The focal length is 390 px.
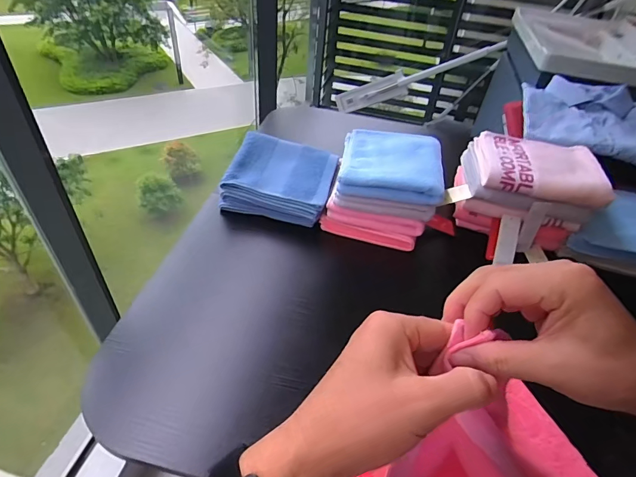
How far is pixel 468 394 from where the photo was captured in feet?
0.71

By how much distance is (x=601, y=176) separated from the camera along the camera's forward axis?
0.58 metres

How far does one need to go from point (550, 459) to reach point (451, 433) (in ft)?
0.78

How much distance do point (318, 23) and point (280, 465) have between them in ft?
7.38

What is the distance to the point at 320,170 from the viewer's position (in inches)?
27.80

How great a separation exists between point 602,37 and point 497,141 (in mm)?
1206

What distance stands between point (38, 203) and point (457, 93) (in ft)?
7.09

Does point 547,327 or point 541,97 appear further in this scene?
point 541,97

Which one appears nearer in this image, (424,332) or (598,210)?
(424,332)

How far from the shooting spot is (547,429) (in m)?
0.44

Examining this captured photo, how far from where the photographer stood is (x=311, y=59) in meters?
2.24

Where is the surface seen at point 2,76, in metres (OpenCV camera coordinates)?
(-0.374, -0.193, 0.458)

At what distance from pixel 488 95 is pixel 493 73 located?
0.11m

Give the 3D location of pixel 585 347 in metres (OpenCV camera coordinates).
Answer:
(0.158, 0.065, 0.228)

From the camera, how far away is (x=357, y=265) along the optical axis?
83.2cm

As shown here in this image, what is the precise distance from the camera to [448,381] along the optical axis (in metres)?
0.22

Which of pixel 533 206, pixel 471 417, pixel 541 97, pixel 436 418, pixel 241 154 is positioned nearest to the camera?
pixel 436 418

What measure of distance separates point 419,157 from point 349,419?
0.51 metres

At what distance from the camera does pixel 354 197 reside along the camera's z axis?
0.63m

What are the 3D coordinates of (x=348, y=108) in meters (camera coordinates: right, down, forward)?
(0.181, -0.782, 2.317)

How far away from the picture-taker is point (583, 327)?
0.751 feet

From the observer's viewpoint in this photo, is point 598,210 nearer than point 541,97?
Yes

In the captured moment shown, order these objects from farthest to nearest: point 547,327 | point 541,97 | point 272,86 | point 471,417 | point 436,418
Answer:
point 272,86
point 541,97
point 471,417
point 547,327
point 436,418
